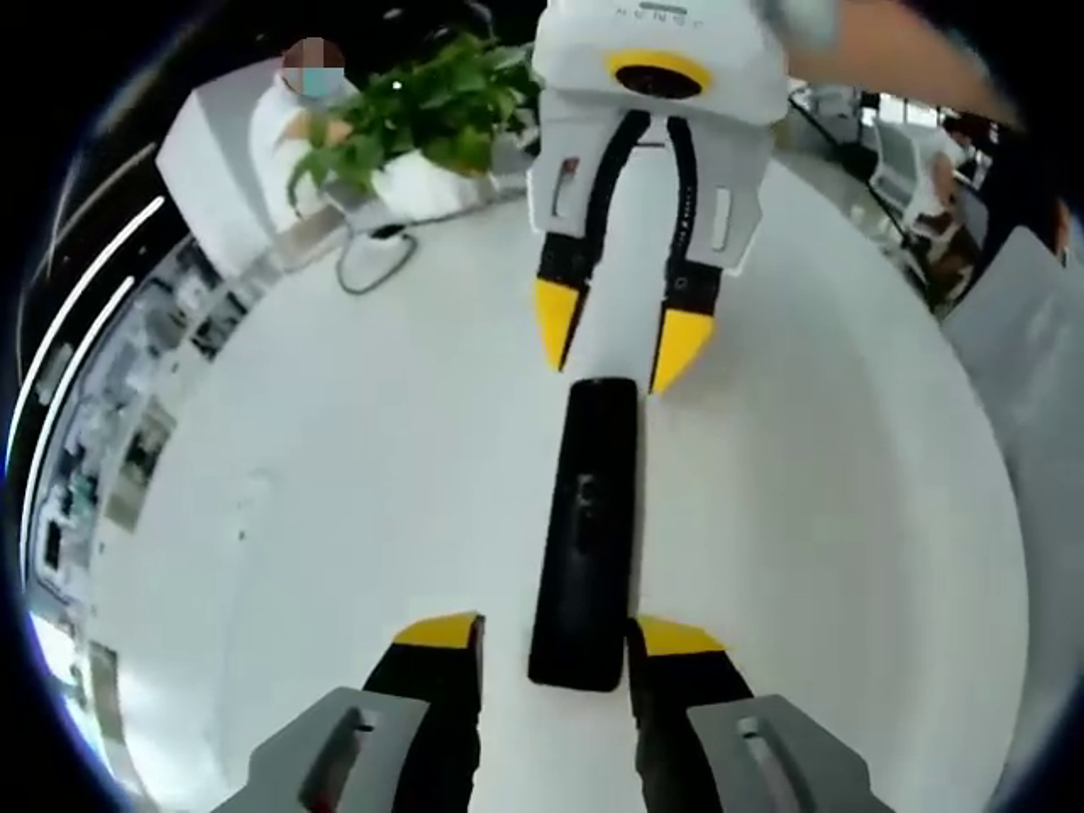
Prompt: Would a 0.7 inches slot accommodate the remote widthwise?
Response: no

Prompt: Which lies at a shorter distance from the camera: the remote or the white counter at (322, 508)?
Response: the remote

